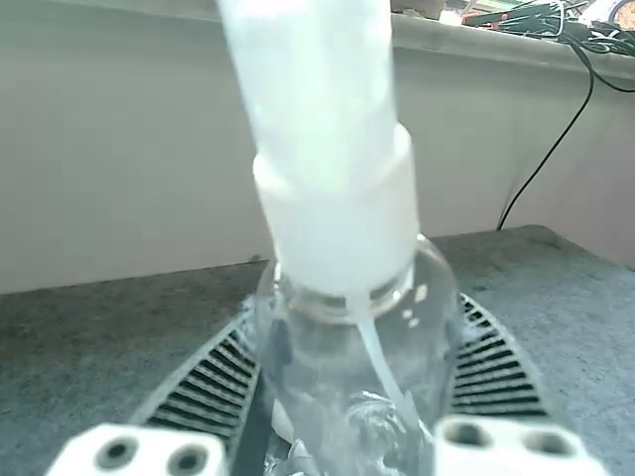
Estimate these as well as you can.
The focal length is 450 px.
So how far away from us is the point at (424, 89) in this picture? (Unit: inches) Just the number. 19.5
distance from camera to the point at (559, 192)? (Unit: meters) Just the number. 0.693
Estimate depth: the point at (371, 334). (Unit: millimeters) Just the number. 95
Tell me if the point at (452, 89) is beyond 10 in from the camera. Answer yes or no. Yes
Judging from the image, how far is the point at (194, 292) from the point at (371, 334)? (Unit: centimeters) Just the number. 35.2
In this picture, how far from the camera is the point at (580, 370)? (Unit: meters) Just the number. 0.383
